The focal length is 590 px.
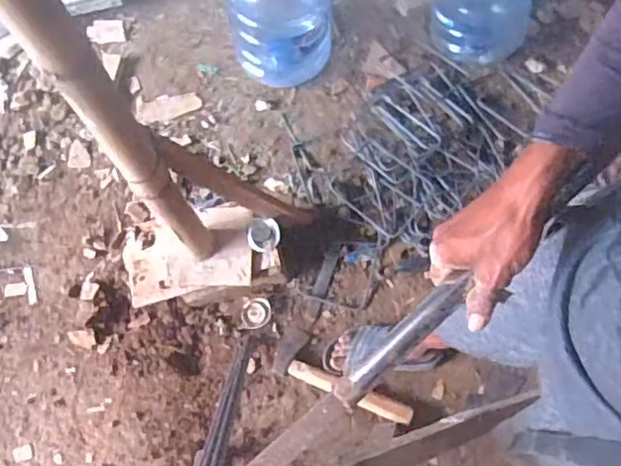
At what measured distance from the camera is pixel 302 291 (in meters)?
1.56

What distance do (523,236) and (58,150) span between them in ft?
5.29

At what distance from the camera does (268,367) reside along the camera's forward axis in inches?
57.33

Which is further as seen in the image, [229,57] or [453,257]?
[229,57]

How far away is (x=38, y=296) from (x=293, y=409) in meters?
0.74

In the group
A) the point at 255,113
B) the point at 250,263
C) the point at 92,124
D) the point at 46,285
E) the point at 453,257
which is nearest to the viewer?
the point at 453,257

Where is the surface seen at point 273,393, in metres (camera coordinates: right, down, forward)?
(-0.090, 0.388, 1.421)

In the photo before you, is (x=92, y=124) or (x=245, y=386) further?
(x=245, y=386)

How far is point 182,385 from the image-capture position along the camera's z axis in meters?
1.41

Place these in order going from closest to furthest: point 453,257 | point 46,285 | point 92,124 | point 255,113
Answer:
1. point 453,257
2. point 92,124
3. point 46,285
4. point 255,113

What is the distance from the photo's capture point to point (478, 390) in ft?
4.73

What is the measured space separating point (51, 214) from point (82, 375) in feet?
1.57

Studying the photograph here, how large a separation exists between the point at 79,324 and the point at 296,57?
943mm

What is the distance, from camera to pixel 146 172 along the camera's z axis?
1.00 m

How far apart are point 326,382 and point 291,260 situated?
337 mm

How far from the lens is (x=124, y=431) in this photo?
136.4cm

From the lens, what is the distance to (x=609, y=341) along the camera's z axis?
45.2 centimetres

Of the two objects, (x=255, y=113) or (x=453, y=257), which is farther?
(x=255, y=113)

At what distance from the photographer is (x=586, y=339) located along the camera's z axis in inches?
18.66

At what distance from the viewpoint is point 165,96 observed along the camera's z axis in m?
1.79

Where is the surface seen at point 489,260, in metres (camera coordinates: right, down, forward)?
(0.142, 0.022, 0.466)

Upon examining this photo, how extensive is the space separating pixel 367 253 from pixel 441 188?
0.28 meters

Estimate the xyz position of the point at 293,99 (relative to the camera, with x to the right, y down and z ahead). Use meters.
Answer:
(-0.053, -0.411, 1.808)
